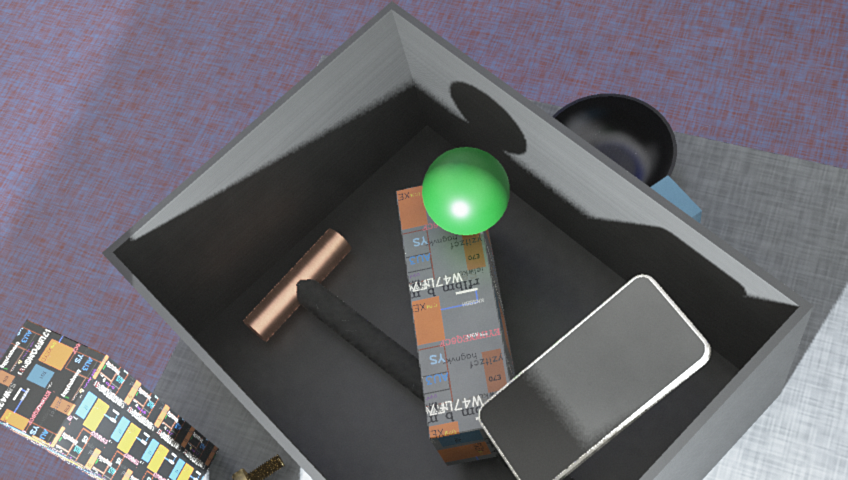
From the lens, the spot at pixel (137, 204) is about 1857 millimeters away.
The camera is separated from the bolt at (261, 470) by 844 millimeters.
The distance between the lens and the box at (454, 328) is 786 millimeters.
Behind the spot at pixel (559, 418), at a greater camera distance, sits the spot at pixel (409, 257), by 109 millimeters.
